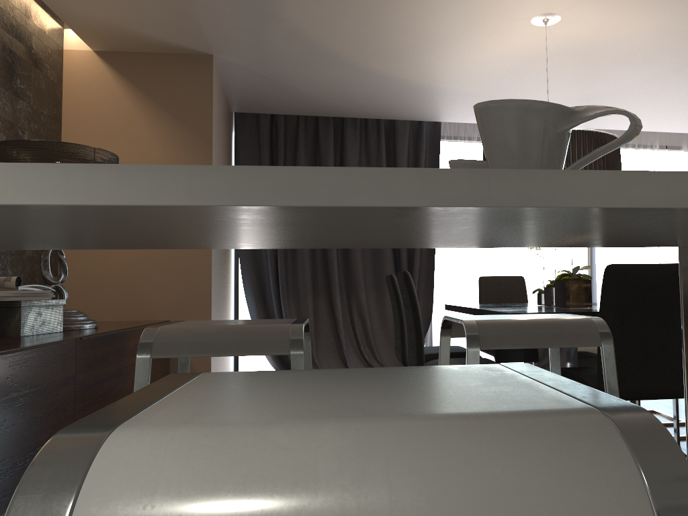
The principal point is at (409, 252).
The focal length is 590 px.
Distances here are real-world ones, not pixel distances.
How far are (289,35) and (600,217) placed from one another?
348cm

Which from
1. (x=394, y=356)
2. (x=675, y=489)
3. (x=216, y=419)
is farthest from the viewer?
(x=394, y=356)

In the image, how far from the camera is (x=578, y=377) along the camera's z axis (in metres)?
2.61

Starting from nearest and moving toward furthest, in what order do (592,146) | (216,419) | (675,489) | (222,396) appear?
(675,489) → (216,419) → (222,396) → (592,146)

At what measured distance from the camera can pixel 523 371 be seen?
1.73ft

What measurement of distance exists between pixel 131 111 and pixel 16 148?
3.95ft

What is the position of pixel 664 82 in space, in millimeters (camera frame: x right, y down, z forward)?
(2054, -1361, 4755)

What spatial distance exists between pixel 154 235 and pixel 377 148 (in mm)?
5102

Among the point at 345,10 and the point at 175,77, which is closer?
the point at 345,10

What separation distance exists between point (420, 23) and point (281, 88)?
1588 mm

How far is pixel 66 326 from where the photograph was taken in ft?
9.71

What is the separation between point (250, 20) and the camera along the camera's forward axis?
356 centimetres

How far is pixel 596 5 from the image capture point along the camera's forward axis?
3423 millimetres

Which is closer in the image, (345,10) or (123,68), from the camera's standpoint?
(345,10)

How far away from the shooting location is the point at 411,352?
298cm

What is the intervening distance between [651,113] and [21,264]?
5.21 m

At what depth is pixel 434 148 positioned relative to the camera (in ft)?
19.8

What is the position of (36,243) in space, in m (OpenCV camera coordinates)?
(-0.63, -0.01, 1.00)

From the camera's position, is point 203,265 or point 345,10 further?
point 203,265

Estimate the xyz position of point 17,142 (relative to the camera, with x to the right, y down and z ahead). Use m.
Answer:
(-1.89, -0.53, 2.86)

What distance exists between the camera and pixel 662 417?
3919 mm

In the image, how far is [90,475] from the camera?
0.29m

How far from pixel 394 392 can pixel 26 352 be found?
2161 millimetres
